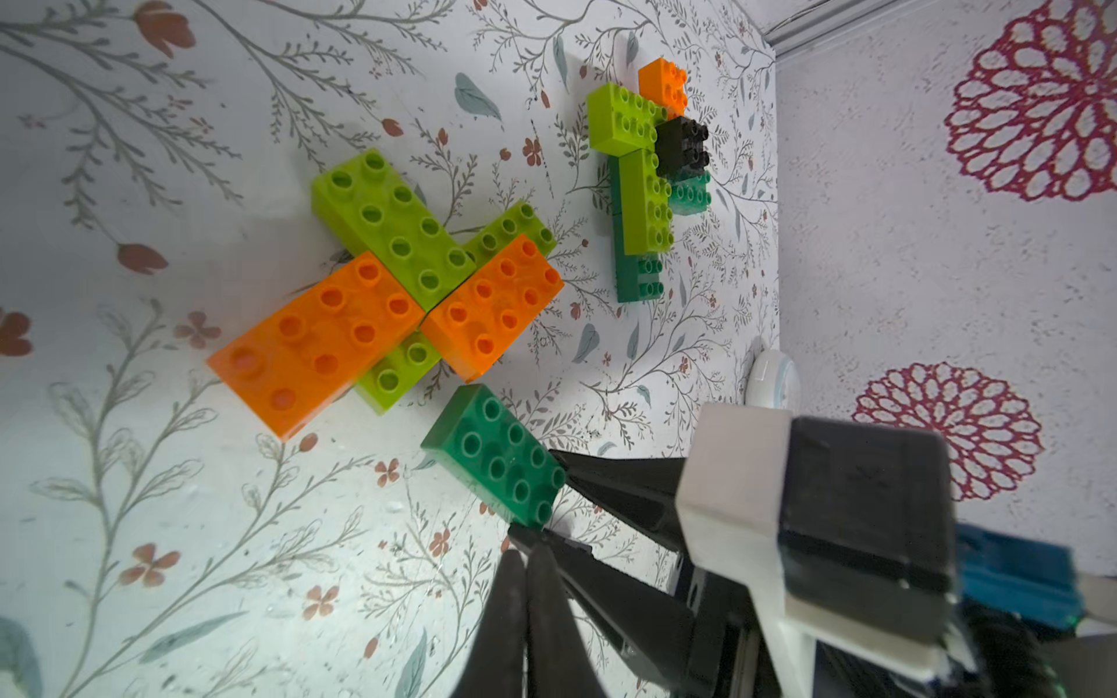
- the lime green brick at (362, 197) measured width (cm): 3.1
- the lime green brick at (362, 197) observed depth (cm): 15.5
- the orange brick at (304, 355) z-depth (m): 0.131
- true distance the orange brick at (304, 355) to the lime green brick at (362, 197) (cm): 6.4
